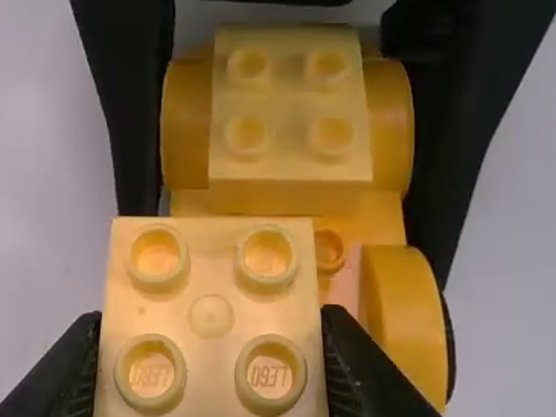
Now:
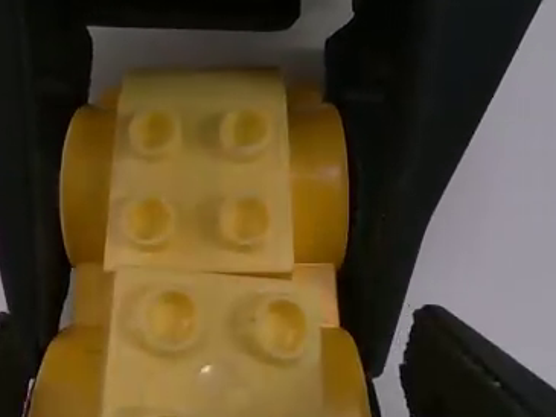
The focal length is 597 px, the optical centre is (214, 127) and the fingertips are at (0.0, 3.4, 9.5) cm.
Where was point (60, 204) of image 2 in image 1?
[160, 137]
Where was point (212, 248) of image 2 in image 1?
[302, 161]
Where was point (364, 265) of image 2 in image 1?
[430, 186]
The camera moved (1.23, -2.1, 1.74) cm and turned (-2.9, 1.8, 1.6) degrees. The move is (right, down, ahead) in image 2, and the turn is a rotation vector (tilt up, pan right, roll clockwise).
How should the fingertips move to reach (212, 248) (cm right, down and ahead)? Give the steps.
Match in image 1: (302, 161)
Lens distortion: small
Corrected for the turn = (302, 161) rotated by (2.9, -1.8, -1.6) degrees = (283, 128)
Shift in y = 128 - 248 = -120 px
Pixels from centre = 128 - 127 = 1 px
Depth = (focal length * move down - pixels from centre * move ahead) / shift = (597 * (-2.1) - 1 * 1.74) / (-120) = (-1253.7 - 1.74) / (-120) = -1255.44 / (-120) = 10.5 cm
Right of the camera = (x - centre x) * depth / focal length = (212 - 214) * 10.5 / 597 = 0.0 cm
Down from the camera = (y - centre y) * depth / focal length = (248 - 127) * 10.5 / 597 = 2.1 cm
Offset = (right, down, depth) - fingertips = (0.0, 2.1, 10.5) - (0.0, 3.4, 9.5) = (0.0, -1.3, 1.0) cm
If I closed now, would that point be between the fingertips? maybe
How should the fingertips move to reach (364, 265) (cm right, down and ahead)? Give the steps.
Match in image 1: (430, 186)
Lens distortion: small
Corrected for the turn = (430, 186) rotated by (2.9, -1.8, -1.6) degrees = (409, 149)
Shift in y = 149 - 265 = -116 px
Pixels from centre = 149 - 127 = 22 px
Depth = (focal length * move down - pixels from centre * move ahead) / shift = (597 * (-2.1) - 22 * 1.74) / (-116) = (-1253.7 - 38.28) / (-116) = -1291.98 / (-116) = 11.1 cm
Right of the camera = (x - centre x) * depth / focal length = (364 - 214) * 11.1 / 597 = 2.8 cm
Down from the camera = (y - centre y) * depth / focal length = (265 - 127) * 11.1 / 597 = 2.6 cm
Offset = (right, down, depth) - fingertips = (2.8, 2.6, 11.1) - (0.0, 3.4, 9.5) = (2.8, -0.8, 1.6) cm
If I closed now, would that point be between the fingertips? no
